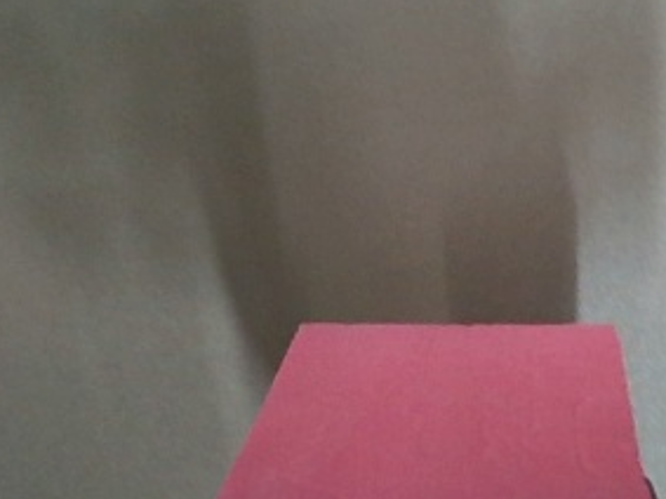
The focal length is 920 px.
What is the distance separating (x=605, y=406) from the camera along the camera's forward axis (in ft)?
0.463

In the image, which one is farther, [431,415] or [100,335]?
[100,335]

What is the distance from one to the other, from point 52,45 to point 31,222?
0.120ft

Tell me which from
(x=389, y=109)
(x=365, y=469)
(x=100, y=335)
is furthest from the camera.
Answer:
(x=100, y=335)

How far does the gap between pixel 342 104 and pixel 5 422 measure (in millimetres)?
103

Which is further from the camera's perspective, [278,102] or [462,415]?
[278,102]

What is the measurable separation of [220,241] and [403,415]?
66 mm

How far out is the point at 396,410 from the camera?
14.6 cm

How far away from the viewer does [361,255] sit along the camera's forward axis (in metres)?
0.191

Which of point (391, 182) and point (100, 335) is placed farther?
point (100, 335)

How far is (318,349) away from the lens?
16.8 cm

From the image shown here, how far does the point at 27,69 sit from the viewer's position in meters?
0.185

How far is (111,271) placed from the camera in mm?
199

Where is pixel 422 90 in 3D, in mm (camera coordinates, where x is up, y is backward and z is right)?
(31, -177, 18)

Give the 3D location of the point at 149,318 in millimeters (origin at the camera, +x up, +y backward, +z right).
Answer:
(-14, -202, -37)

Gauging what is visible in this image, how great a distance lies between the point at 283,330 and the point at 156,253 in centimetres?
3.0

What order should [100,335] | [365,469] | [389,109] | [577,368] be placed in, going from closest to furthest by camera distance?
[365,469], [577,368], [389,109], [100,335]

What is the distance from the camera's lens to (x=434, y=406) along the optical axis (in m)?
0.145

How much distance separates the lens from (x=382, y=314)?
0.641ft

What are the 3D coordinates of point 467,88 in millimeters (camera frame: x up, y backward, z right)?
(31, -175, 26)

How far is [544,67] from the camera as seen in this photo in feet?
0.563

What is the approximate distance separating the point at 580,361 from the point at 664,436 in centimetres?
5.8

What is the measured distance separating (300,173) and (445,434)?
0.225ft
